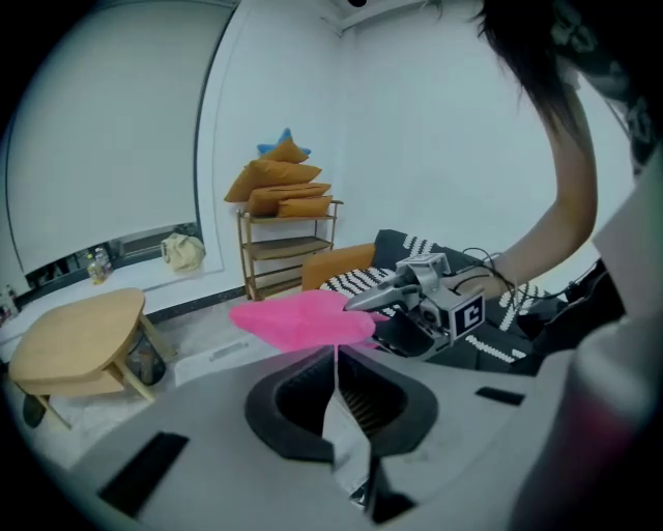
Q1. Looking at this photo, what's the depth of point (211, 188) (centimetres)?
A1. Maybe 77.4 cm.

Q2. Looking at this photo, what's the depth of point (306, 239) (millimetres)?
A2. Roughly 1327 mm.

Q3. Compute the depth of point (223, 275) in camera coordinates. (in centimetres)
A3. Estimated at 103.6 cm.

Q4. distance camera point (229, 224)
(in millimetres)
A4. Approximately 946 mm.

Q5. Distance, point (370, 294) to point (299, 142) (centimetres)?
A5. The distance is about 131.2 cm.

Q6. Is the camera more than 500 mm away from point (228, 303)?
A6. yes

